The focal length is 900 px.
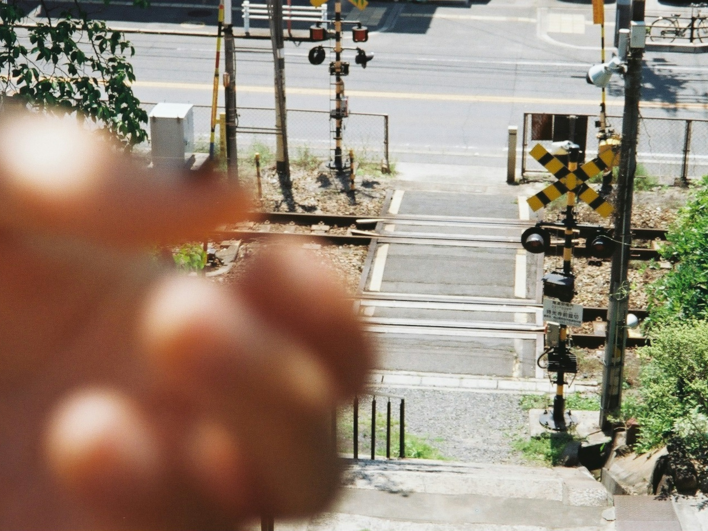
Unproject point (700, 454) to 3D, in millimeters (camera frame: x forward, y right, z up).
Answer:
(7527, 2904, -1583)

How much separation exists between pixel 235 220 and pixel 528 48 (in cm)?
2656

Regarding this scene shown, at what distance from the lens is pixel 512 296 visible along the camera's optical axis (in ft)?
44.6

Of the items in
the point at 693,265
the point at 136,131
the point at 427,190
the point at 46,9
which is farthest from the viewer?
the point at 427,190

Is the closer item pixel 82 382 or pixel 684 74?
pixel 82 382

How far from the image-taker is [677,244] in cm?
1234

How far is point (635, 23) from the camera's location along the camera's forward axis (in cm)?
862

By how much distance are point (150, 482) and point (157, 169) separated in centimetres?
40

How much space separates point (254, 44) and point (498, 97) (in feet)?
25.4

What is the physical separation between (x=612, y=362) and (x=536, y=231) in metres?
1.66

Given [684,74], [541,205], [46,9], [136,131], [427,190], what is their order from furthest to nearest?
1. [684,74]
2. [427,190]
3. [541,205]
4. [46,9]
5. [136,131]

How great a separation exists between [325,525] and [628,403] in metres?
9.41

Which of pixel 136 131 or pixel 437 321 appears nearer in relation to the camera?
pixel 136 131

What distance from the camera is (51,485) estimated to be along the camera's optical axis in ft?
3.13

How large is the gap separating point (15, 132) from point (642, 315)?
504 inches

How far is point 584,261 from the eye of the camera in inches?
576

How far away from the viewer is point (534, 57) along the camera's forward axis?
25564 mm

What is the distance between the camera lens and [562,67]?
24.7 metres

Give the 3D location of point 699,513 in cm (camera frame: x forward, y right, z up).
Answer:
(673, 259, -186)

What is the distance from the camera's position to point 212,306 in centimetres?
95

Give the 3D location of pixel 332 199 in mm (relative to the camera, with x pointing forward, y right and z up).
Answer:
(16834, -394, 1226)

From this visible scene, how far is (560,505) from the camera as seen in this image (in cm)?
732

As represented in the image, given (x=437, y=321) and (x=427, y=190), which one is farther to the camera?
(x=427, y=190)
